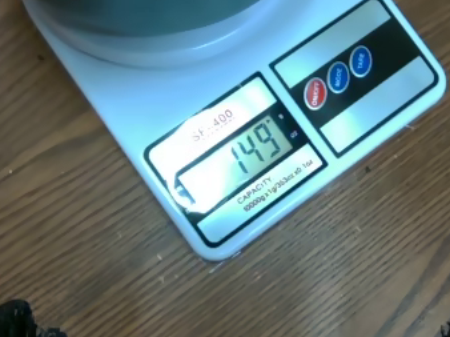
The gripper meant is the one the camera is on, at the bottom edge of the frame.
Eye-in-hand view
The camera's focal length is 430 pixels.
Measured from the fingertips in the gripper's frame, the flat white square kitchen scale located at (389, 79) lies 6.9 cm to the right, 2.0 cm up and 14.1 cm forward.
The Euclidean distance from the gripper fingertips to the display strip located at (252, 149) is 11.7 cm.
